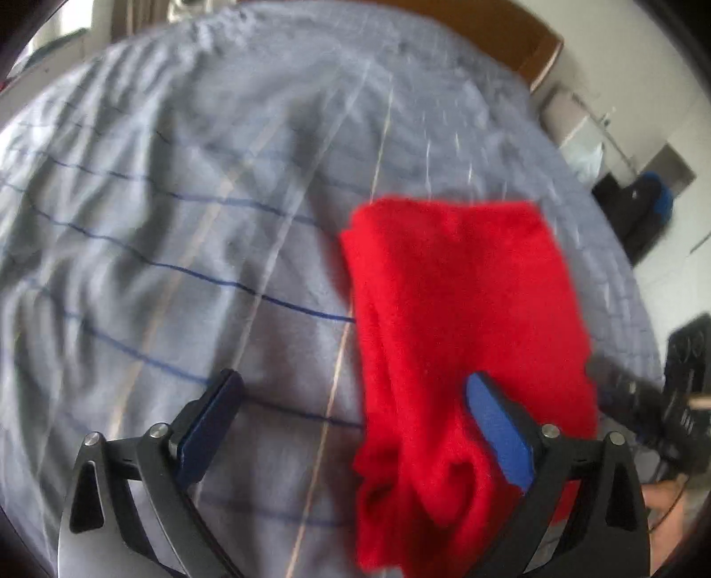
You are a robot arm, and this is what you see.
**what is distance of pixel <417, 222> to the camera
Give it in inches. Roughly is fine. Just the number.**
6

**Checking: how far is pixel <417, 222> from pixel <200, 153>? Give it in inches. Roughly is fine. Just the number.**
7

**Report the depth value at pixel <407, 504>. Give it in inches. Roughly is fine. Just the number.**
4

**Depth of pixel <421, 139> from the viewer? Give it in inches. Roughly is fine. Just the number.**
11

**What's the distance to pixel <200, 153> from the camera position? Give it in inches. Roughly is fine. Just the number.**
7

**Determine whether pixel <414, 417> is positioned farther from the camera than pixel <301, 261>. True or false?**
false

**How far off is pixel <473, 125> from whoever took this picture? Give it in inches. Roughly is fine. Just the number.**
15

